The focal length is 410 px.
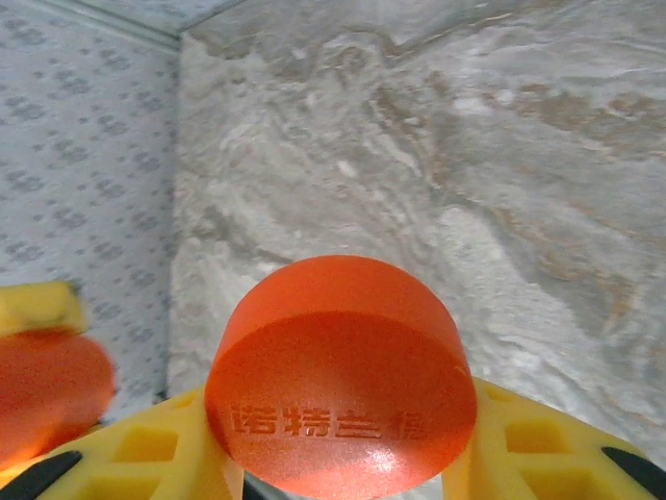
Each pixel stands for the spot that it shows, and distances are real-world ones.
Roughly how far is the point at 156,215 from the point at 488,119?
679mm

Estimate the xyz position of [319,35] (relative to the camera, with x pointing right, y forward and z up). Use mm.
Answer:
(-18, 501, 266)

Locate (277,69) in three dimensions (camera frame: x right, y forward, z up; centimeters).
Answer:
(-7.9, 55.8, 25.0)

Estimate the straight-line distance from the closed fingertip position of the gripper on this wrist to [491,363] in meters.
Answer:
0.31

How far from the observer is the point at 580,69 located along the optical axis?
1.012ft

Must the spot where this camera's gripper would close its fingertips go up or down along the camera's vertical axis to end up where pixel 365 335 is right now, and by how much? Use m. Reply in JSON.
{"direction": "up", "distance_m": 0.021}

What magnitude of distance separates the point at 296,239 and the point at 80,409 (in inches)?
14.91

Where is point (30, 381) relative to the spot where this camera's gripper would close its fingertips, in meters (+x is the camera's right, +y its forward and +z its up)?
(-0.121, 0.065, -0.016)

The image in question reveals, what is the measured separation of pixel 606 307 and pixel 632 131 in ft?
0.42

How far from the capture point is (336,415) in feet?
0.25

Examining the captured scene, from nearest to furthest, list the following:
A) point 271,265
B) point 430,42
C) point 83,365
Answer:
1. point 83,365
2. point 430,42
3. point 271,265

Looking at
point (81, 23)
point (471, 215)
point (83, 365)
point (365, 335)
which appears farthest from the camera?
point (81, 23)

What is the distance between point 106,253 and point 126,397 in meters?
0.30

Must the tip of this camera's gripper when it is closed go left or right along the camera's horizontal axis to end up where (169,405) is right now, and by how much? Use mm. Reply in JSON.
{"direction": "left", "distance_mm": 34}

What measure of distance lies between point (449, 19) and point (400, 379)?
1.331 ft

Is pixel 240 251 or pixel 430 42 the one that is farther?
pixel 240 251

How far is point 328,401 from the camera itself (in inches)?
2.94

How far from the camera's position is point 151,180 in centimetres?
80.5

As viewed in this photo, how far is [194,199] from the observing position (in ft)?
2.37

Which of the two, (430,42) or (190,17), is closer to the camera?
(430,42)

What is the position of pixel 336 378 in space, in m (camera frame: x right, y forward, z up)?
(0.000, 0.072, -0.023)

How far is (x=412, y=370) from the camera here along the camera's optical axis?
0.234 ft

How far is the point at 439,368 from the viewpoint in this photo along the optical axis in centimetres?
7.1

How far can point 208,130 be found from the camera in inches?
26.97

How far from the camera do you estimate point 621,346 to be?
0.966 feet

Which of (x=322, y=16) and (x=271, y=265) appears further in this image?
(x=271, y=265)

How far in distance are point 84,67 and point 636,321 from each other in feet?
2.79
